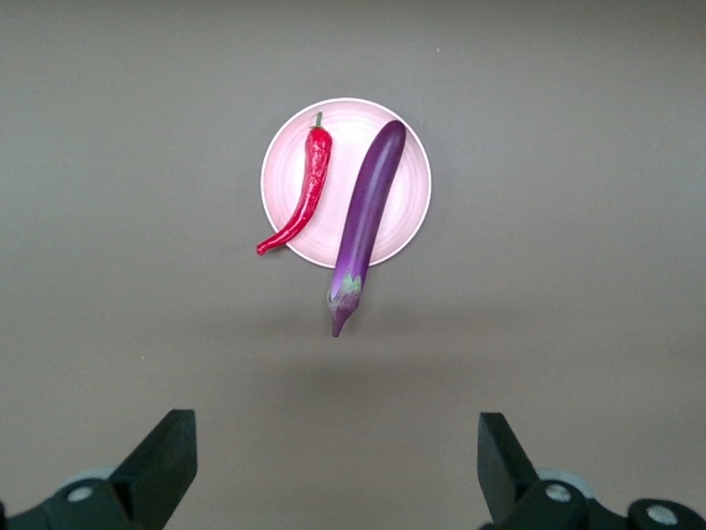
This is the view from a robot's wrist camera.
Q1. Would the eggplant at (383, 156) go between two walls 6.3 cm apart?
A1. Yes

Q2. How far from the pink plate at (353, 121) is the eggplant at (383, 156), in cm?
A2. 6.6 cm

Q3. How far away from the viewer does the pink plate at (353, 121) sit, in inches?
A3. 22.3 in

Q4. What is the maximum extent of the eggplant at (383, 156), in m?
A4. 0.245 m

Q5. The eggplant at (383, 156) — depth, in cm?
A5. 53.6 cm

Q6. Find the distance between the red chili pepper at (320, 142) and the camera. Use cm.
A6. 55.3 cm

